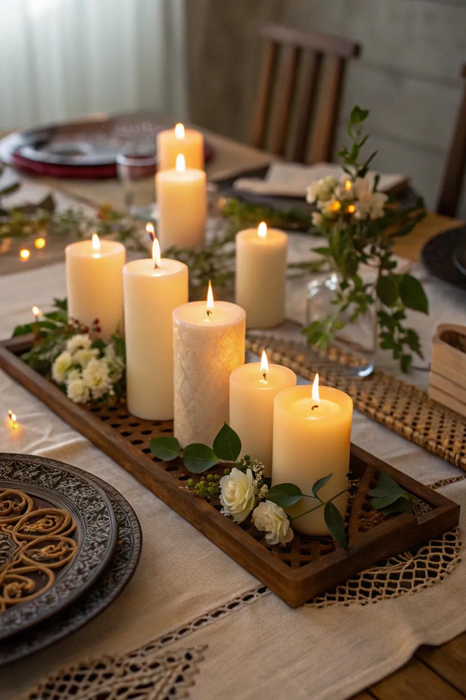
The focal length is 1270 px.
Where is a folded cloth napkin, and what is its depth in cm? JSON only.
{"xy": [302, 179], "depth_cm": 184.2}
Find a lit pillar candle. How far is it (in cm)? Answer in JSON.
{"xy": [151, 331], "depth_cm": 124.4}
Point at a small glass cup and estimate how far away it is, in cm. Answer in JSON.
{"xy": [138, 182], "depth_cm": 181.7}
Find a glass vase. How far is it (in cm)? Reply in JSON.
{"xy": [352, 331], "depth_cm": 147.1}
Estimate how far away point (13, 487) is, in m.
1.156
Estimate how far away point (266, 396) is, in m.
1.138
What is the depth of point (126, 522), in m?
1.105
